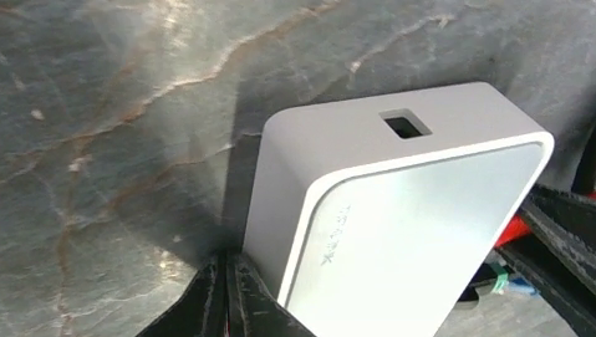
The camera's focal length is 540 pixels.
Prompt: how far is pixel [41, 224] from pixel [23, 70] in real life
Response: approximately 38 mm

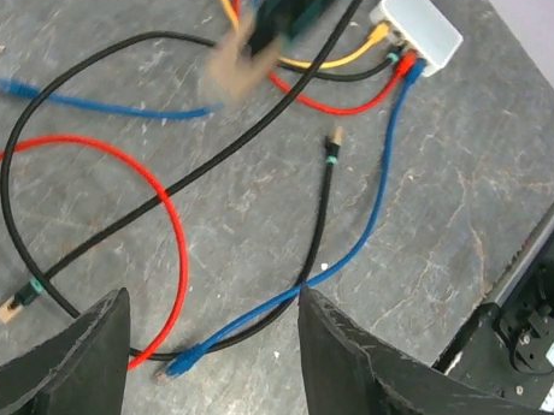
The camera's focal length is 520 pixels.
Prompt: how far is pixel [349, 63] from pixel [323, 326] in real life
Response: approximately 523 mm

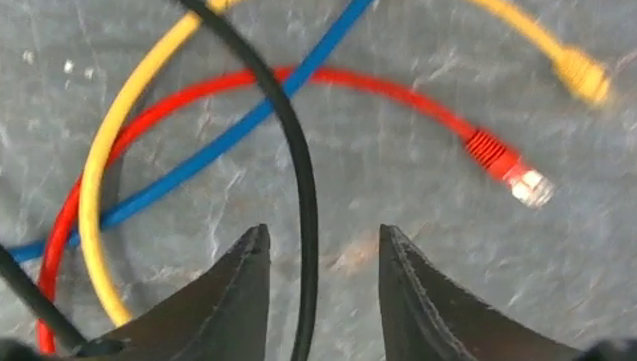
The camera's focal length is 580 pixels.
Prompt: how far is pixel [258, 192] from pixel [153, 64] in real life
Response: approximately 64 mm

